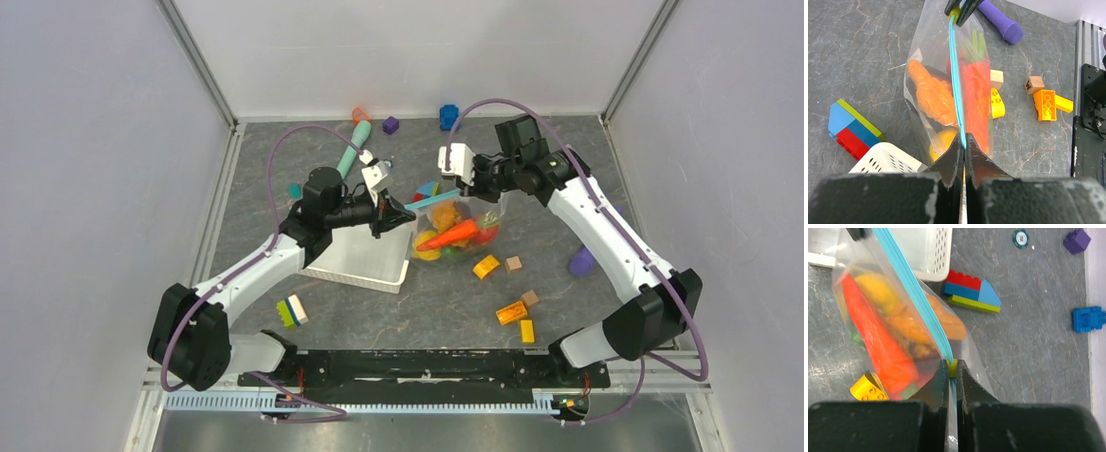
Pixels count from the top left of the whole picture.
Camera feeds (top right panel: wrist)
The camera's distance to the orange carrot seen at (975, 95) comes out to 9.6 in.
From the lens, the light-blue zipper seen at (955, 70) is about 6.1 in away.
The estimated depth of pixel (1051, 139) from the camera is 15.8 in.
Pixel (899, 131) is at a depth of 14.3 in.
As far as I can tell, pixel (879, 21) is 19.3 in from the camera.
